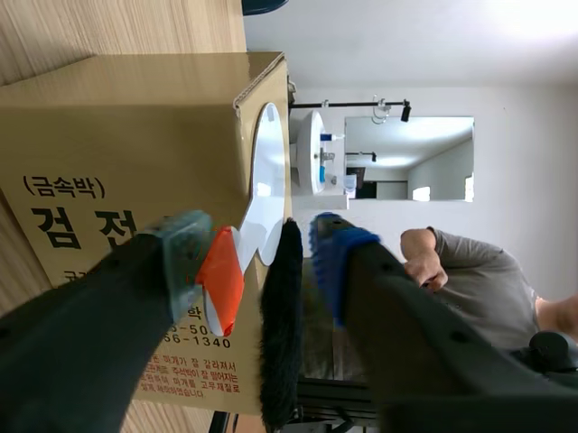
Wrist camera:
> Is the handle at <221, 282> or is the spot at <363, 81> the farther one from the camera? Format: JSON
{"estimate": "spot at <363, 81>"}
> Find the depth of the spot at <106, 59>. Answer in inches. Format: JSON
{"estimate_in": 7.1}
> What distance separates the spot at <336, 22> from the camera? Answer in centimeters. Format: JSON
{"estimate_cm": 164.9}
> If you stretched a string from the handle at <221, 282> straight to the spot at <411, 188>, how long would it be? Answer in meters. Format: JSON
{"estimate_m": 2.672}
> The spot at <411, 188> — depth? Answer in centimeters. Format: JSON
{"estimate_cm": 259.9}
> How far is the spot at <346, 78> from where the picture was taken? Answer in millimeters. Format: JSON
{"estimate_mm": 2290}
